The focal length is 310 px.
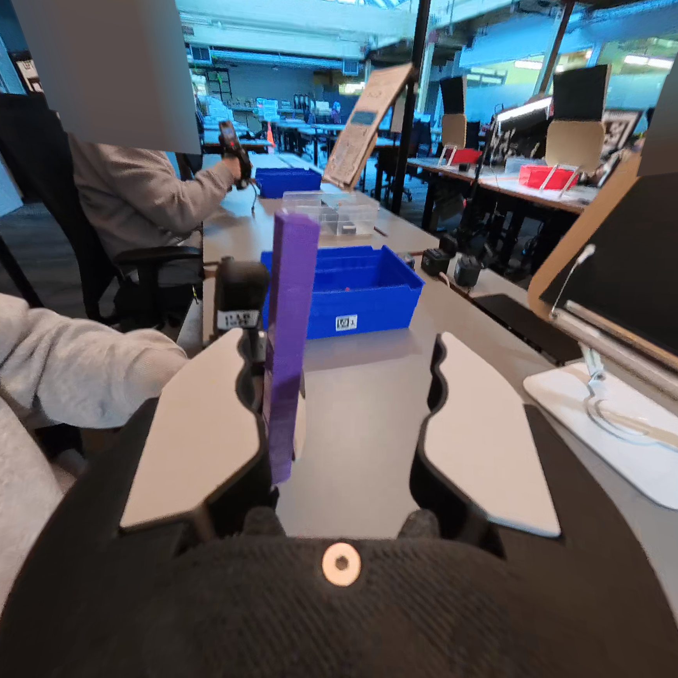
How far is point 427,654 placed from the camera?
40mm

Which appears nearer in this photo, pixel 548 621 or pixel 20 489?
pixel 548 621

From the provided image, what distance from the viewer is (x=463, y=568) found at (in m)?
0.05

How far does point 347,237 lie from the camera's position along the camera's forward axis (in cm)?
106.8

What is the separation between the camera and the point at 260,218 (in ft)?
3.97

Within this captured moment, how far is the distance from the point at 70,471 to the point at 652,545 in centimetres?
69.5

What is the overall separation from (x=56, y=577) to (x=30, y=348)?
0.44 meters

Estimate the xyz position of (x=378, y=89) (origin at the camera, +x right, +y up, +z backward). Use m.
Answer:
(0.153, 0.976, -1.253)

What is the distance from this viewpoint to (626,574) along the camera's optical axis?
0.170 feet

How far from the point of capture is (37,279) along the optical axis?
232.4cm

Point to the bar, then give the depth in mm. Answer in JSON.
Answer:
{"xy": [289, 339], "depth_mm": 182}

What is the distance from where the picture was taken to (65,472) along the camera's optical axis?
416mm

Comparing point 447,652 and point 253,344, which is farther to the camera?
point 253,344

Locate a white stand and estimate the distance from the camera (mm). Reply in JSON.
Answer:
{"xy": [617, 439], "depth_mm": 413}

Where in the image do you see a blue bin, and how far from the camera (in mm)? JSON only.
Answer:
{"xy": [365, 293], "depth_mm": 545}

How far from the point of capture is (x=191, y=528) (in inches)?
2.36

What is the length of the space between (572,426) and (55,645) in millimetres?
537

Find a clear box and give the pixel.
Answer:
(334, 212)

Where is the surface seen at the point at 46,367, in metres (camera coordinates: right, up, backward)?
(-0.346, -0.033, -0.375)

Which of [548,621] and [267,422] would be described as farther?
[267,422]

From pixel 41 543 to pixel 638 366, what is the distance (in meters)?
0.45
